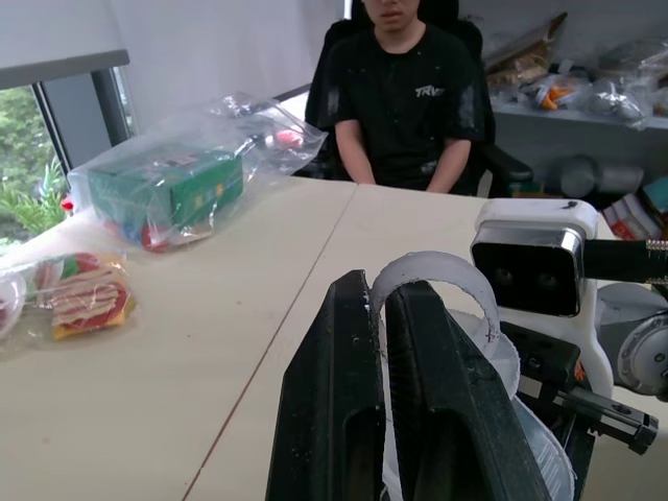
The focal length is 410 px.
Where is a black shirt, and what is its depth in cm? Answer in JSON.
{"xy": [411, 99], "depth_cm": 105.3}
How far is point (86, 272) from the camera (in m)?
0.461
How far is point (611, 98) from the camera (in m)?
1.214
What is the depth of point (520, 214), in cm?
17.2
